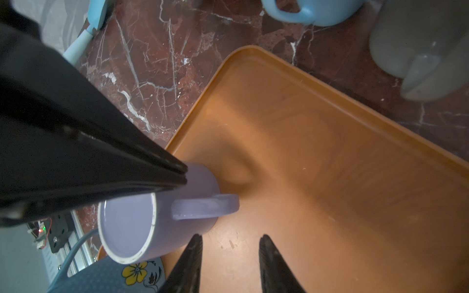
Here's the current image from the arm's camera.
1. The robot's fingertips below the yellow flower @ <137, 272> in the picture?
No.
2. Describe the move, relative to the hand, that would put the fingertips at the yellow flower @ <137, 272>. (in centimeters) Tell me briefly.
Looks like 10.3 centimeters left, 11.7 centimeters down and 4.8 centimeters forward.
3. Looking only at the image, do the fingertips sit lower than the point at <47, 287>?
No.
